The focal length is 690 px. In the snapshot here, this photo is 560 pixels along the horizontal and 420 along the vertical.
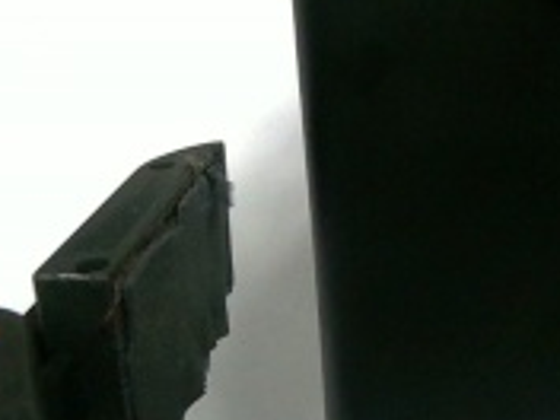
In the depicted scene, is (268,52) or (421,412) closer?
(421,412)

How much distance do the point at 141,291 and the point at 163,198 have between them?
0.015 m

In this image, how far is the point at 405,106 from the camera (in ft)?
0.292

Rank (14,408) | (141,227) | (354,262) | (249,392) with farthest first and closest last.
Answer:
1. (249,392)
2. (354,262)
3. (141,227)
4. (14,408)

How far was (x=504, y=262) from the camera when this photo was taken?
102mm

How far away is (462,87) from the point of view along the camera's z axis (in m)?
0.091

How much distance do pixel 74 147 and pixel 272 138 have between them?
0.234ft

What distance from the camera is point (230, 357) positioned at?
21.8 cm

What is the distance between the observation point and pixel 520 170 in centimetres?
9.2

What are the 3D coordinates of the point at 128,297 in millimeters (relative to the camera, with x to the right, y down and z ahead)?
(-15, 9, 76)

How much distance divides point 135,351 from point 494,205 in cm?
5.1

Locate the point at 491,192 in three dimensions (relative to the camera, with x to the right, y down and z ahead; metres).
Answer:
(0.030, -0.002, 0.094)

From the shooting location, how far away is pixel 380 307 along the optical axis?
109mm

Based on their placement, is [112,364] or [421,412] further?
[421,412]

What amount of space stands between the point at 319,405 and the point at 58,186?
0.399ft

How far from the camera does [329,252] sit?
118 millimetres

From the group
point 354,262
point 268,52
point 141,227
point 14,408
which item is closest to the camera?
point 14,408

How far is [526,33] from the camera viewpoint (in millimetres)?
93

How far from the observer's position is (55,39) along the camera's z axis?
0.975 ft

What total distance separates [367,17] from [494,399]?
0.085 meters

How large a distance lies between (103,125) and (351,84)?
197 mm

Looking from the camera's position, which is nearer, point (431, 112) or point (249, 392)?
point (431, 112)

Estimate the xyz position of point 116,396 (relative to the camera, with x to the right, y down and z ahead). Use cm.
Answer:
(-1.7, 1.9, 7.7)
